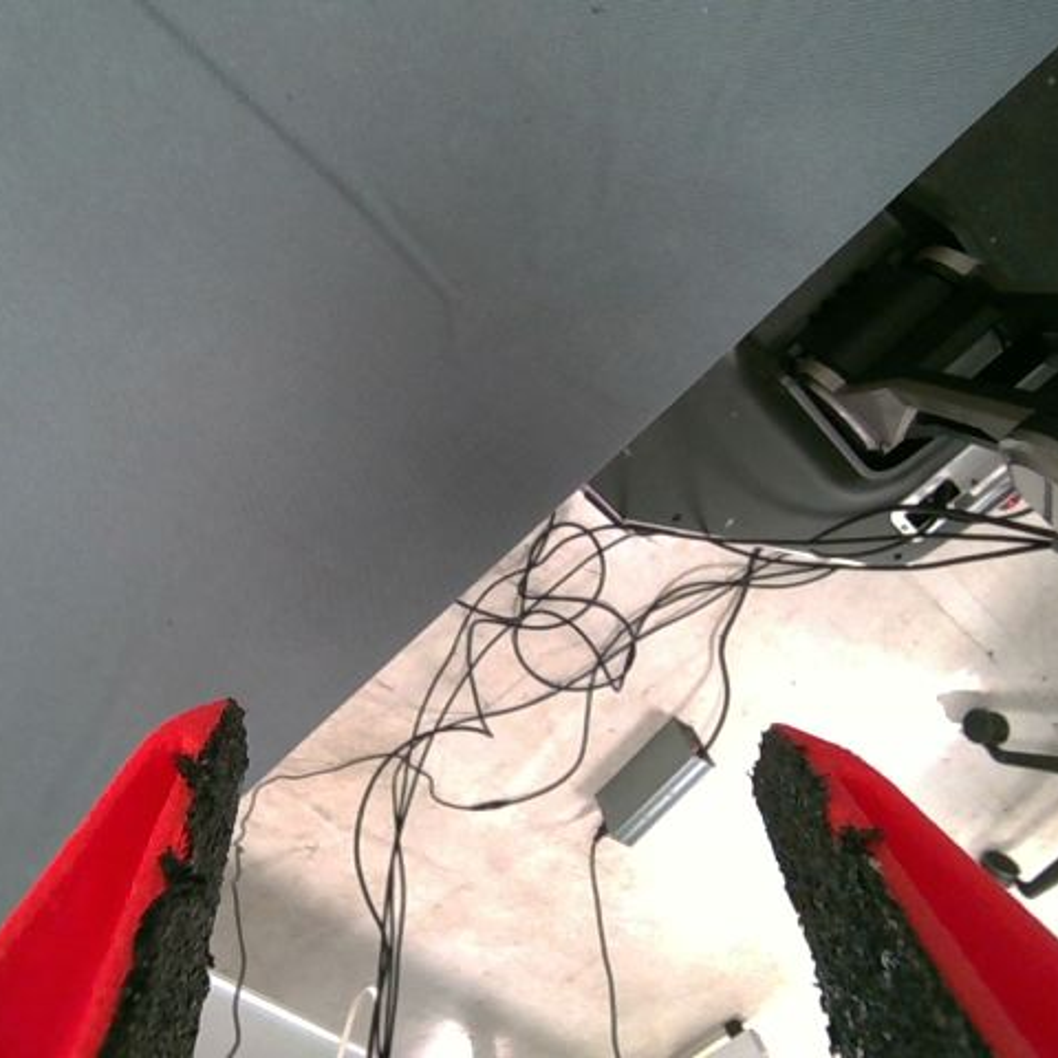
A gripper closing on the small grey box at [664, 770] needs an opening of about 9.5 cm.
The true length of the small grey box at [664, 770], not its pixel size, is 21.8 cm.
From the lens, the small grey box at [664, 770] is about 141.9 cm away.
